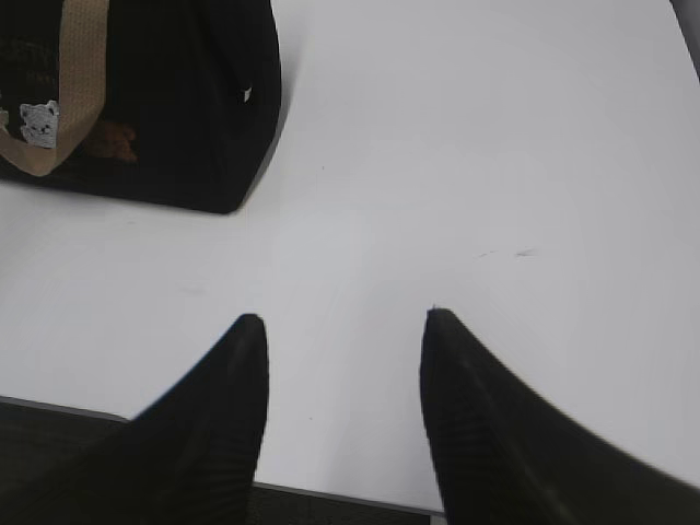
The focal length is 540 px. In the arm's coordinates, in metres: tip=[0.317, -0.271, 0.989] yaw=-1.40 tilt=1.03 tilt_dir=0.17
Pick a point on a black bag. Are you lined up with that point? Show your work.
Black bag: pixel (187, 98)
Where the gripper would land if it went straight down: (339, 510)
Error right in the picture: about -0.097 m
Error up in the picture: about 0.226 m
Picture right, in the arm's axes = (cos(yaw), sin(yaw)) = (cos(-1.40), sin(-1.40)) = (0.170, -0.985)
Picture up, in the arm's axes = (-sin(yaw), cos(yaw)) = (0.985, 0.170)
Move = error right * picture right + error up * picture up = -0.097 * (0.170, -0.985) + 0.226 * (0.985, 0.170) = (0.206, 0.134) m
New position = tip + move = (0.317, -0.271) + (0.206, 0.134) = (0.523, -0.137) m
Distance to move = sqrt(0.206^2 + 0.134^2) = 0.246 m
Lined up (within 0.02 m)? 0.246 >= 0.02, so no
